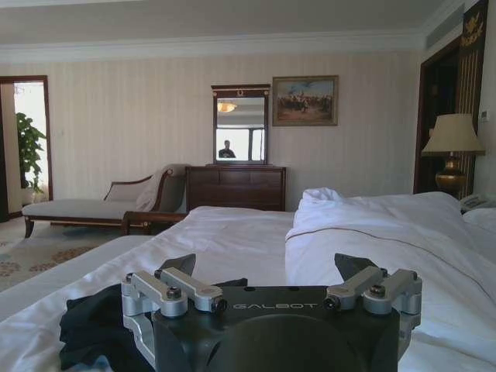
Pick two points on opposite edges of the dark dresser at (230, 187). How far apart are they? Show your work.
True span ≈ 112.9 cm
Endpoints: (186, 187), (284, 187)
Apparent span = 284 - 186 = 98 px
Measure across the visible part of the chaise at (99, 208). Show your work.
True span ≈ 193.3 cm
Endpoints: (25, 230), (184, 184)
Apparent span = √((184 - 25)² + (230 - 184)²) = 166 px
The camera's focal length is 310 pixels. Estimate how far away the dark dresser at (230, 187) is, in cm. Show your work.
Distance from the camera = focal length × true span / apparent span = 310 × 112.9 / 98 = 357.1 cm
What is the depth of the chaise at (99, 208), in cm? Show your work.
Distance from the camera = focal length × true span / apparent span = 310 × 193.3 / 166 = 361.0 cm
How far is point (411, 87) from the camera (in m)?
3.57
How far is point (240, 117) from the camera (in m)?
3.81
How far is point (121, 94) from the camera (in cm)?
400.2
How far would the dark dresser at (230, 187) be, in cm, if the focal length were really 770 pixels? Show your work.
Distance from the camera = focal length × true span / apparent span = 770 × 112.9 / 98 = 887.1 cm
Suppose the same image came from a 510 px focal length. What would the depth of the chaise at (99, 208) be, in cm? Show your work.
Distance from the camera = focal length × true span / apparent span = 510 × 193.3 / 166 = 593.9 cm
